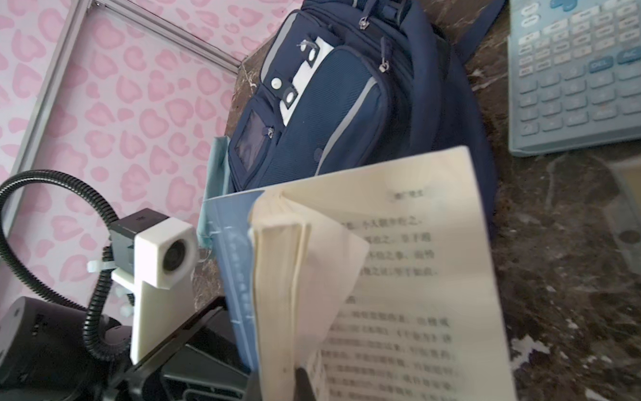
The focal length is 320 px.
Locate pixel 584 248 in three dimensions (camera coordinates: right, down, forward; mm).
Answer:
(162, 27, 231)

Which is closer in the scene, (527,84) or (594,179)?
(594,179)

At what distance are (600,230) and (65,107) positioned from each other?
884 mm

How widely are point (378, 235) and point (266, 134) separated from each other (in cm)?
42.4

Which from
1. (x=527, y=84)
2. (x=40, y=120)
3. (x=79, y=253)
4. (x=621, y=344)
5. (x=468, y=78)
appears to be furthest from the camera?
(x=79, y=253)

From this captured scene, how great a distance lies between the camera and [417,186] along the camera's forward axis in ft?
0.30

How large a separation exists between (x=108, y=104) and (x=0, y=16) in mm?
254

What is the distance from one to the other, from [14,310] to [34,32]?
708mm

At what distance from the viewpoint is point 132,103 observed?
2.416 ft

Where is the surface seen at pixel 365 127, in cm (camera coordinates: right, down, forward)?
(3.9, -6.4, 30.2)

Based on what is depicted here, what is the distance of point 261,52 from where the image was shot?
74.7cm

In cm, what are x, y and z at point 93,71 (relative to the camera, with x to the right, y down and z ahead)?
(-53.9, -28.7, 67.8)

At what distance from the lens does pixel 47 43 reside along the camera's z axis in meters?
0.61

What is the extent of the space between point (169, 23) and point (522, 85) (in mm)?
811

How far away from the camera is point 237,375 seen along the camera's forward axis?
18.4 centimetres

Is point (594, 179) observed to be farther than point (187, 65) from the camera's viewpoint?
No

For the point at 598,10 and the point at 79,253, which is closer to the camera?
the point at 598,10

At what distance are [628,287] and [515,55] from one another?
6.56 inches

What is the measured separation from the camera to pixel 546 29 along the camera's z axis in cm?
25.8

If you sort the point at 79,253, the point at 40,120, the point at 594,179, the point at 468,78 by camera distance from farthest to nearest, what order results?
the point at 79,253, the point at 40,120, the point at 468,78, the point at 594,179

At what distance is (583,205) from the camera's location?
0.23m

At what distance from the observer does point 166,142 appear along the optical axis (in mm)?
790

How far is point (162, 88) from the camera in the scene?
783 mm
